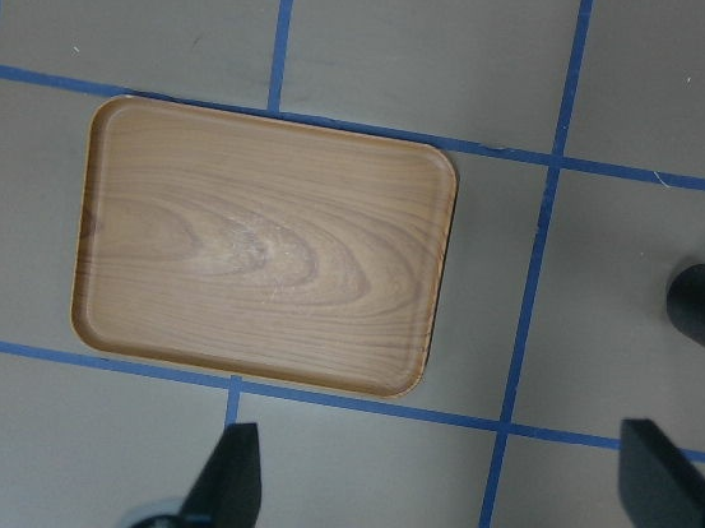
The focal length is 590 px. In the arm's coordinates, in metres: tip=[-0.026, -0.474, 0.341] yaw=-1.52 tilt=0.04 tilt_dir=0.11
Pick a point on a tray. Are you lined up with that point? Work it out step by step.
Tray: pixel (254, 246)
Where the gripper would land: (408, 260)
Error right in the picture: about -0.132 m
Error up in the picture: about 0.014 m
Picture right, in the arm's axes = (cos(yaw), sin(yaw)) = (cos(-1.52), sin(-1.52)) = (0.051, -0.999)
Picture up, in the arm's axes = (-sin(yaw), cos(yaw)) = (0.999, 0.051)
Move = error right * picture right + error up * picture up = -0.132 * (0.051, -0.999) + 0.014 * (0.999, 0.051) = (0.007, 0.133) m
Goal = tip + move = (-0.026, -0.474) + (0.007, 0.133) = (-0.019, -0.341) m
Length of the move = sqrt(0.007^2 + 0.133^2) = 0.133 m
Lined up (within 0.02 m)? 0.133 >= 0.02, so no
